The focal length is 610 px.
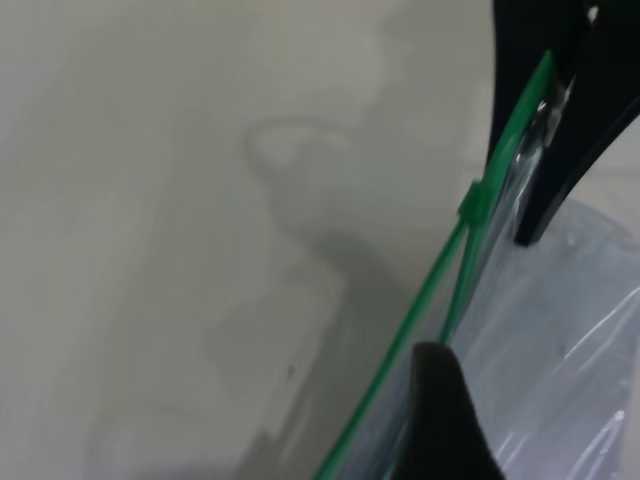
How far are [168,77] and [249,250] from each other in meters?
0.127

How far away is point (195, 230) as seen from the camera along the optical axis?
0.351m

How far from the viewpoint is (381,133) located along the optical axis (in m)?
0.387

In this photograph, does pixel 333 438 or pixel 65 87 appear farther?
pixel 65 87

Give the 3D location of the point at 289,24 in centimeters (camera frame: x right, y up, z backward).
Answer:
(-2.5, 14.9, -41.0)

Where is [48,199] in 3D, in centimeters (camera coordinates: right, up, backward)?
(-15.7, 2.7, -35.0)

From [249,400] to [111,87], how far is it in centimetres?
20.9

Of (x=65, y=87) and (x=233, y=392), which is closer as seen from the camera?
(x=233, y=392)

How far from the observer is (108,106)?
0.374m

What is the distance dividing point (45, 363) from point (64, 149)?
0.125m

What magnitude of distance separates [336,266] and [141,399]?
0.413ft

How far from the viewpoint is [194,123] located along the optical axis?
1.235 ft

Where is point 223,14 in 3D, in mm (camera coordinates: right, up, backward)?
(-68, 154, -408)

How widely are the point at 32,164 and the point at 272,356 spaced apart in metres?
0.178

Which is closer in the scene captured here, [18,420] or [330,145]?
[18,420]

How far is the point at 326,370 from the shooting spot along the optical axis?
1.081 ft

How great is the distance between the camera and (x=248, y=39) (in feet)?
1.322

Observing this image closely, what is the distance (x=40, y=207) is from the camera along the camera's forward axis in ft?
1.140

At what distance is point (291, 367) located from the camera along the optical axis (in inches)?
12.92

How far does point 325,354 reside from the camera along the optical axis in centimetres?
33.3
